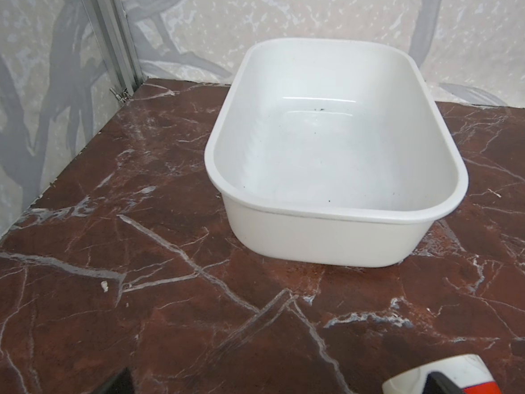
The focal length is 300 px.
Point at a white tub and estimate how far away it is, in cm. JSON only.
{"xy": [336, 169], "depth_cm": 28.9}
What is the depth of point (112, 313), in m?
0.191
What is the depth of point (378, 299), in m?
0.200
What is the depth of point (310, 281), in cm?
20.9
